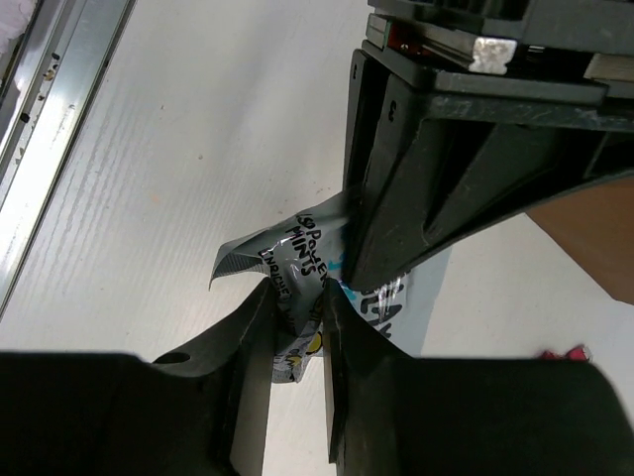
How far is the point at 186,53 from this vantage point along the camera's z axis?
0.246 m

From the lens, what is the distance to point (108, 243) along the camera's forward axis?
24.7 cm

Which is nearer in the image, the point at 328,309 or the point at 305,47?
the point at 328,309

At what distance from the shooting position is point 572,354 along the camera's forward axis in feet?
1.312

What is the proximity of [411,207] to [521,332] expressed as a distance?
12.69 inches

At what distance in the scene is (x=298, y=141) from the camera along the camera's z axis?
27.8 centimetres

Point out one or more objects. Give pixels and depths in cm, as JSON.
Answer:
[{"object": "bag", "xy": [595, 238], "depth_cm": 32.6}]

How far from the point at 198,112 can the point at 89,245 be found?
0.360 ft

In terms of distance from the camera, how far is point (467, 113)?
0.091 meters

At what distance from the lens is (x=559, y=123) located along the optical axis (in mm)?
96

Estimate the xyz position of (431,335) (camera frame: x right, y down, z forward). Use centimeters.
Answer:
(10.1, 8.1, 34.2)

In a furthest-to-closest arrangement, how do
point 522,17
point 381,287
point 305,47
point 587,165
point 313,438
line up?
point 313,438 → point 305,47 → point 381,287 → point 587,165 → point 522,17

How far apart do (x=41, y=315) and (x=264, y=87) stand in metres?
0.206

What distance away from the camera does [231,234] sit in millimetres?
272

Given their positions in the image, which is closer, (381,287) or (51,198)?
(381,287)

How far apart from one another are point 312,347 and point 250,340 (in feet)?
0.227

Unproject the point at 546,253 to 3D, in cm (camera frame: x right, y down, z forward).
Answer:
(22.2, 0.9, 37.3)

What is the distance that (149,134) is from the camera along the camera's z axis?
0.806ft
